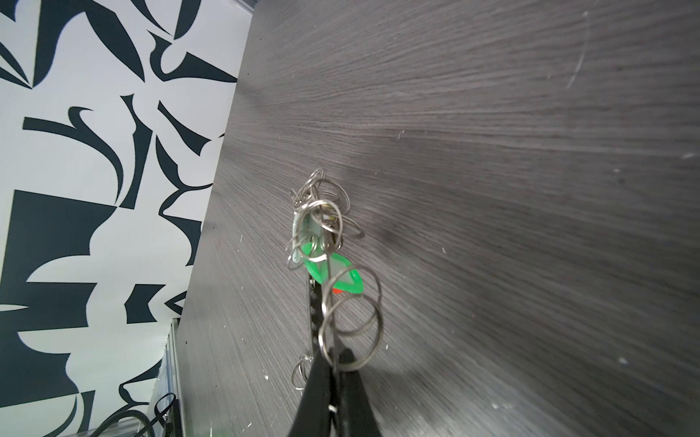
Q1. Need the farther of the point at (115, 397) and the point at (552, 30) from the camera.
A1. the point at (115, 397)

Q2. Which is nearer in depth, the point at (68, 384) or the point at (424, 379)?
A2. the point at (424, 379)

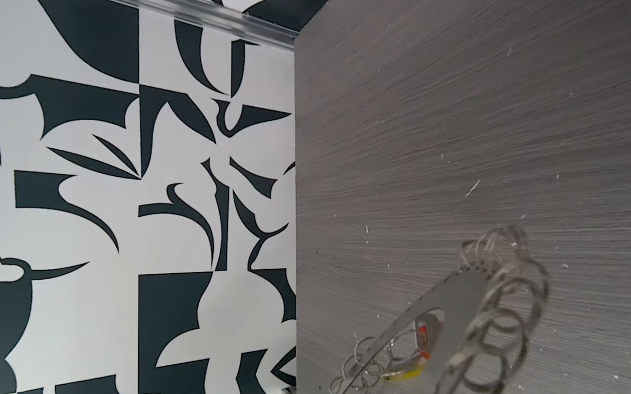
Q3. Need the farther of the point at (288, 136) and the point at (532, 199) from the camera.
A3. the point at (288, 136)

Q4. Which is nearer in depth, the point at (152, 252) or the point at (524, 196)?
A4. the point at (524, 196)

